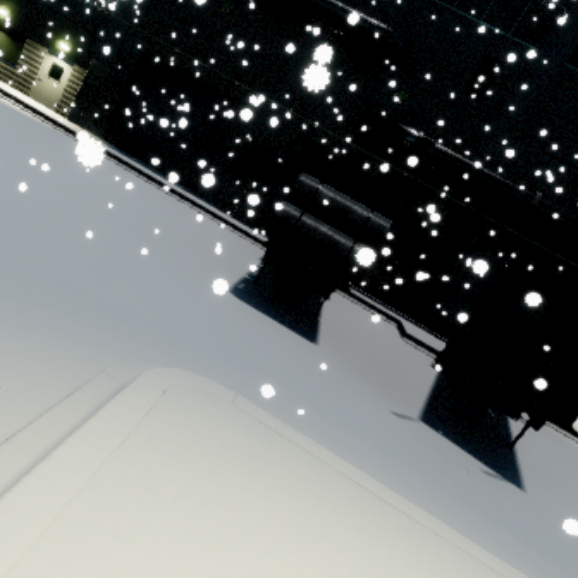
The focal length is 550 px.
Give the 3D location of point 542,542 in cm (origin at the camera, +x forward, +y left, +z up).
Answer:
(938, -379, -396)

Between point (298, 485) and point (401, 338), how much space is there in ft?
49.1

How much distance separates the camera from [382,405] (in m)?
11.4

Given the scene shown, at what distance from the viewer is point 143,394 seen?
5.52 m

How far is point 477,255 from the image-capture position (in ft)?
80.1

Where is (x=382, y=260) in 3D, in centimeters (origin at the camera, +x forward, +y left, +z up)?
(2439, -367, 115)

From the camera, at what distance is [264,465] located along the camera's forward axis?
19.0ft

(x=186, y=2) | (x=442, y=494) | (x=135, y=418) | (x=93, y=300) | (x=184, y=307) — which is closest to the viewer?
(x=135, y=418)

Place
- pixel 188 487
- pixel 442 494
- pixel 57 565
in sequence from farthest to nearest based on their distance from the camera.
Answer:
pixel 442 494 → pixel 188 487 → pixel 57 565

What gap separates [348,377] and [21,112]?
1728 centimetres

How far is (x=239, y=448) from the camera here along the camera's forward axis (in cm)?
580

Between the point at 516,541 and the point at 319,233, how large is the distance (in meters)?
6.71

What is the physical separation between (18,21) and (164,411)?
25394 mm

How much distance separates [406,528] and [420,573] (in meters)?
0.73

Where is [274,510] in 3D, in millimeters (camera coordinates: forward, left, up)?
(5111, 172, -2051)

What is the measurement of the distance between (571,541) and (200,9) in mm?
22344

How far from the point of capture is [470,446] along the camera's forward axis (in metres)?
12.2

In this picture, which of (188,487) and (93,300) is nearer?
(188,487)

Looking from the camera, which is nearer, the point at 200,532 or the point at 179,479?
the point at 200,532

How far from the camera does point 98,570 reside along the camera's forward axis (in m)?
3.27

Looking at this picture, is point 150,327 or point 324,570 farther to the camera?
point 150,327

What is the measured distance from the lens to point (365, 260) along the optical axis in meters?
5.60

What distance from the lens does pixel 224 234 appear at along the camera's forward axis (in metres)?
20.1
